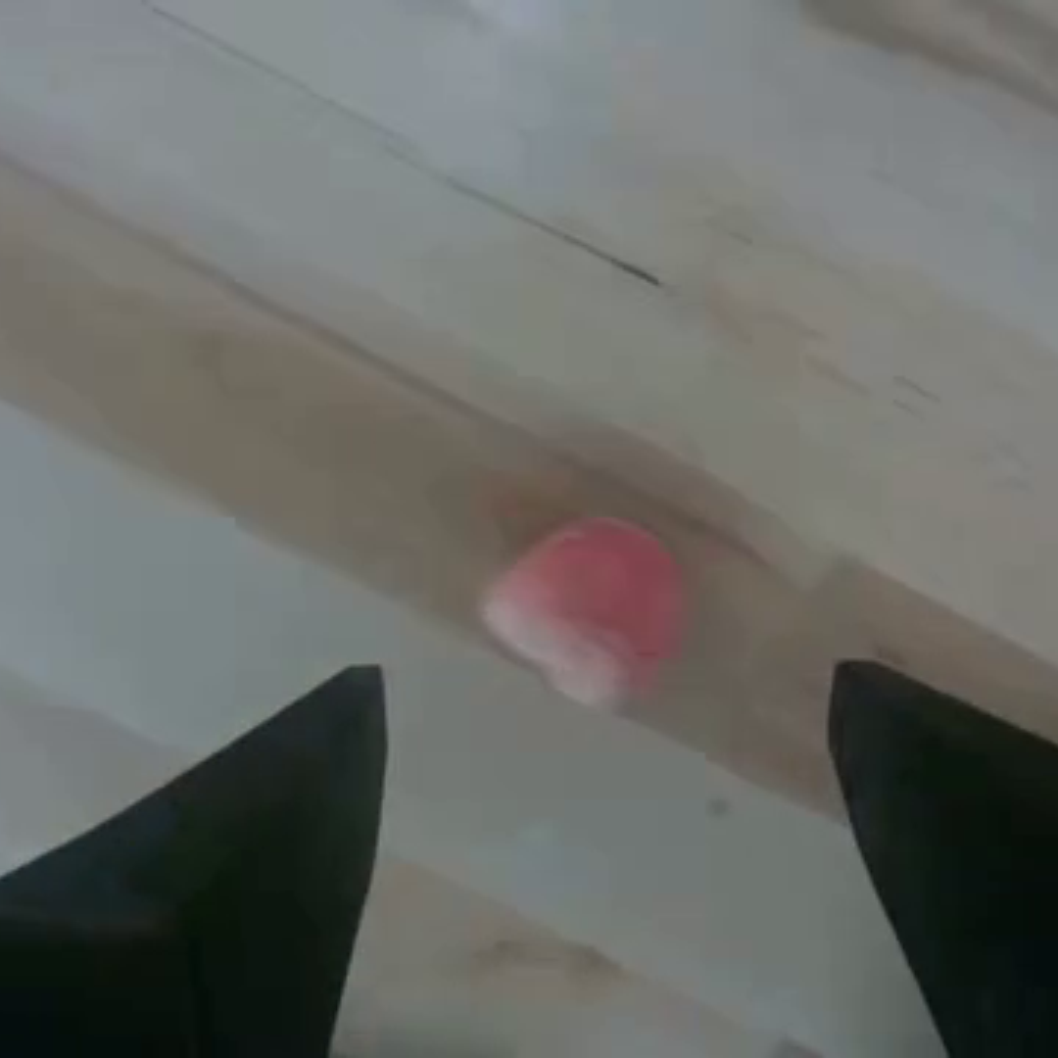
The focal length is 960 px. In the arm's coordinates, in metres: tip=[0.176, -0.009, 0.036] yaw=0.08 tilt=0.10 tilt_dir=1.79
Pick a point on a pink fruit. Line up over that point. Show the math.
Pink fruit: at (592, 606)
Going straight down, the gripper lands at: (592, 580)
Error right in the picture ≈ 0.001 m
Error up in the picture ≈ -0.004 m
Picture right, in the arm's axes = (cos(yaw), sin(yaw)) = (cos(0.08), sin(0.08)) = (0.997, 0.080)
Picture up, in the arm's axes = (-sin(yaw), cos(yaw)) = (-0.080, 0.997)
Move = error right × picture right + error up × picture up = 0.001 × (0.997, 0.080) + (-0.004) × (-0.080, 0.997) = (0.001, -0.004) m
Target = tip + move = (0.176, -0.009) + (0.001, -0.004) = (0.177, -0.013) m
Length of the move = √(0.001² + (-0.004)²) = 0.004 m
Already lined up (within 0.02 m)? 0.004 < 0.02, so yes
